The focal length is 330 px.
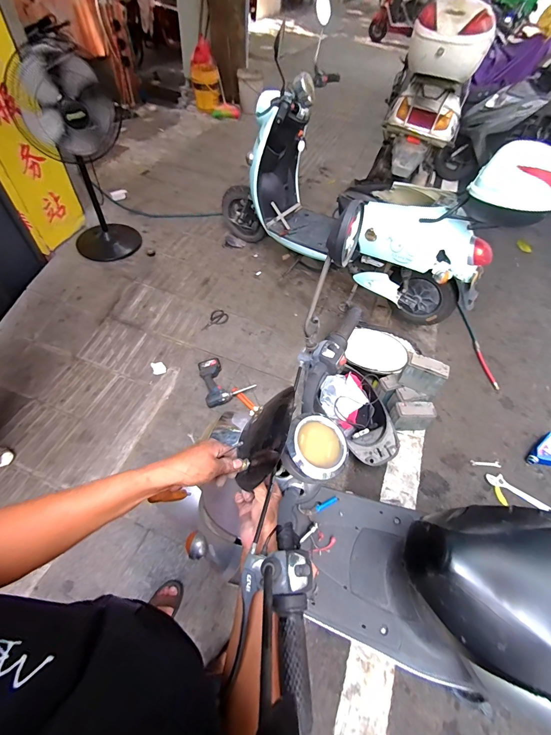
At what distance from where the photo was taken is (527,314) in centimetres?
211.7

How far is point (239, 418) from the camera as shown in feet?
2.249

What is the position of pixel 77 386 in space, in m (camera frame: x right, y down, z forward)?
(-1.025, 0.100, 1.688)

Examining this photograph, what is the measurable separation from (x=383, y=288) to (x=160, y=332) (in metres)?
1.267

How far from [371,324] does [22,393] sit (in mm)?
1925

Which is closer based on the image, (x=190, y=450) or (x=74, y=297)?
(x=190, y=450)

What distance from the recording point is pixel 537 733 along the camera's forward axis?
3.417 ft

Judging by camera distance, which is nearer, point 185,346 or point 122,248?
point 185,346

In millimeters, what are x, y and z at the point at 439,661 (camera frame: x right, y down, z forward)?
(440, 788, 874)

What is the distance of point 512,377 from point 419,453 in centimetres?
80.9

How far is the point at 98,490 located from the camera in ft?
1.368

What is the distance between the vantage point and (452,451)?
1.617m

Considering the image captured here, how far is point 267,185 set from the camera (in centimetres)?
183.3

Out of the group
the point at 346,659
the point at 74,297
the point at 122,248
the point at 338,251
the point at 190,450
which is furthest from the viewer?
the point at 122,248

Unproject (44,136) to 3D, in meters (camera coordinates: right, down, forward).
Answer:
(-1.159, -1.159, 1.636)

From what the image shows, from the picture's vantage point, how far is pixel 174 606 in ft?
3.867

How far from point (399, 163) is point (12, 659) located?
2.564 m

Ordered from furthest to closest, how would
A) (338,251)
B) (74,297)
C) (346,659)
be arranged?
1. (74,297)
2. (346,659)
3. (338,251)

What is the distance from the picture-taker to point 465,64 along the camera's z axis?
1522mm

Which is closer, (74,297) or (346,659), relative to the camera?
(346,659)

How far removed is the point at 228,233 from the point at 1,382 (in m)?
1.646

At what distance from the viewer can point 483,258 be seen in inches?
59.19

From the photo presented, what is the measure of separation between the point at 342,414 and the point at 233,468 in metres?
1.104
